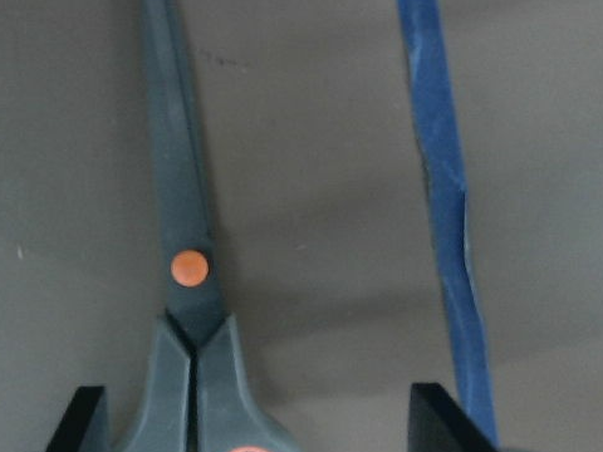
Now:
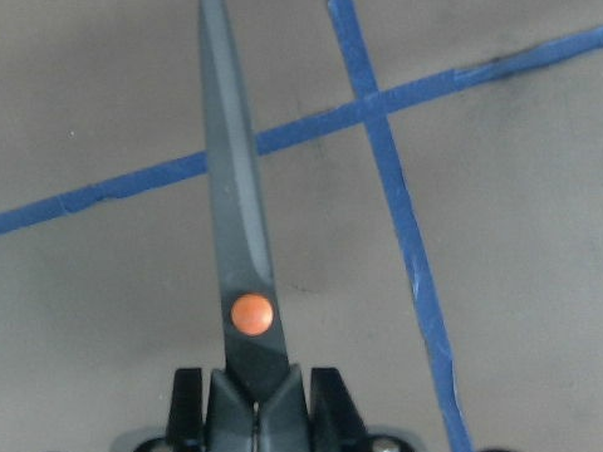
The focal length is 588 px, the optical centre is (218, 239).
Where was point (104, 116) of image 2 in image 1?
out of view
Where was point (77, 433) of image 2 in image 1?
out of view
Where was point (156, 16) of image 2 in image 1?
out of view
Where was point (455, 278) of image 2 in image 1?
[483, 45]
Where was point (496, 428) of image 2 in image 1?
[525, 308]
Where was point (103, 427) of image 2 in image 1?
out of view
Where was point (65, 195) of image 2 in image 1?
out of view
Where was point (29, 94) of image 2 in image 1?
out of view
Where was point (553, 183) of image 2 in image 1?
out of view
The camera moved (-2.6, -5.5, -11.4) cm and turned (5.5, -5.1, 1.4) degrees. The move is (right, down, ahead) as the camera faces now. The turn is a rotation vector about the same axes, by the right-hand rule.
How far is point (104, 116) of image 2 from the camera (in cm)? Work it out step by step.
Match in image 1: out of view, so can't triangulate
Depth ≈ 26.5 cm
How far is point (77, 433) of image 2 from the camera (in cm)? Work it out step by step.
Match in image 1: out of view, so can't triangulate
Depth ≈ 29.0 cm
